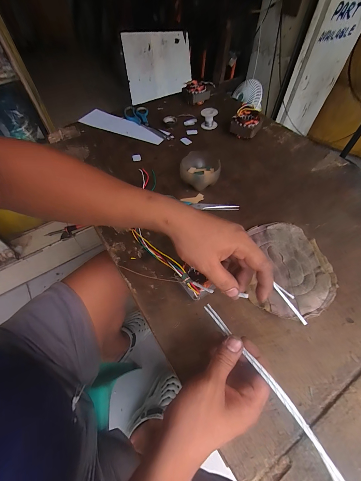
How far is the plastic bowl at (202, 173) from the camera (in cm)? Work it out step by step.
Edges: (179, 170), (220, 170)
Real size parallel to the image plane ~ 9.9 cm
Size in the image = 220 - 179 = 41 px
Focal length ~ 220 px
Distance from the camera = focal length * real size / size in the image = 220 * 9.9 / 41 = 53.1 cm
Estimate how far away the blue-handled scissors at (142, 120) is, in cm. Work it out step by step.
Edges: (123, 111), (173, 138)
Real size parallel to the image plane ~ 17.9 cm
Size in the image = sqrt((173 - 123)**2 + (138 - 111)**2) = 57 px
Distance from the camera = focal length * real size / size in the image = 220 * 17.9 / 57 = 69.1 cm
